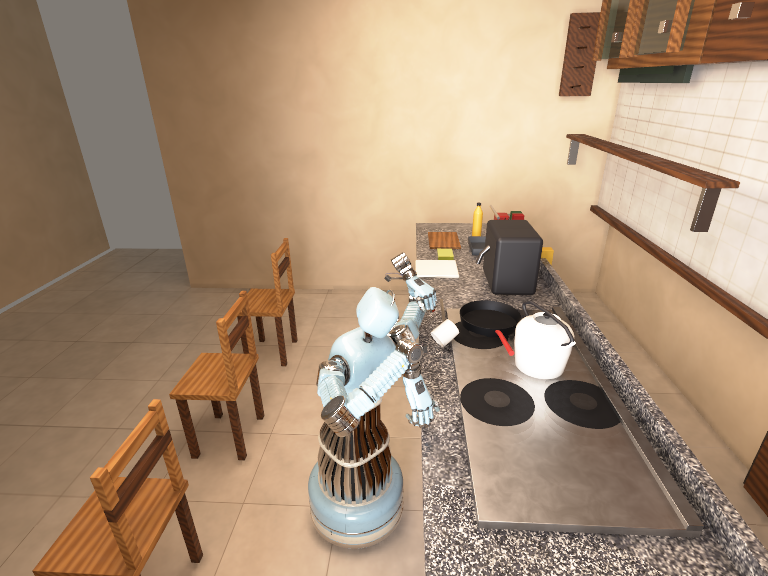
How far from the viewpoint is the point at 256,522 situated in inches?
86.10

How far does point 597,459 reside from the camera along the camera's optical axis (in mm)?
1315

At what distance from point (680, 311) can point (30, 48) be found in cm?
660.1

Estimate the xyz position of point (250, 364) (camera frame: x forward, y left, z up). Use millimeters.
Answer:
(2591, 790, -453)

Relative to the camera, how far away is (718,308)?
268.7cm

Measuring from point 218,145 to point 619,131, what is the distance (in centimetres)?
353.6

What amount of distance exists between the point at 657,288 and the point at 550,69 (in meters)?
1.977

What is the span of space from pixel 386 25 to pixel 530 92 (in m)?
1.325

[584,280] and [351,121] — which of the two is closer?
[351,121]

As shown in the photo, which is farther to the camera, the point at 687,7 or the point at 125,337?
the point at 125,337

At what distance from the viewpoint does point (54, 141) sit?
4.957 metres

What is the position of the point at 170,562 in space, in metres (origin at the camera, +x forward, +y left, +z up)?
(2.010, 0.981, -1.261)

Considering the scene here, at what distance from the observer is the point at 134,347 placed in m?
3.662

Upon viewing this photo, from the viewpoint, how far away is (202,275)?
465.0 cm

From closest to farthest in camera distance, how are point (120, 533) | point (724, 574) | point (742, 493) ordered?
point (724, 574) < point (120, 533) < point (742, 493)

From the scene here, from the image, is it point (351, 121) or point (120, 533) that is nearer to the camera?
point (120, 533)

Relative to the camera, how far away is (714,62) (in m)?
2.315

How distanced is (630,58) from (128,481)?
12.937 feet

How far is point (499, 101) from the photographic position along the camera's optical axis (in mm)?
3767

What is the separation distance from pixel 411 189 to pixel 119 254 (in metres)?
4.036

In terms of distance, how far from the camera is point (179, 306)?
4.327 meters

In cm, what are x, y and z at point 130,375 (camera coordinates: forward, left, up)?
(330.9, 191.7, -66.2)

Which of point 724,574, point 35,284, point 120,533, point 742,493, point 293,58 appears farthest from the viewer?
point 35,284
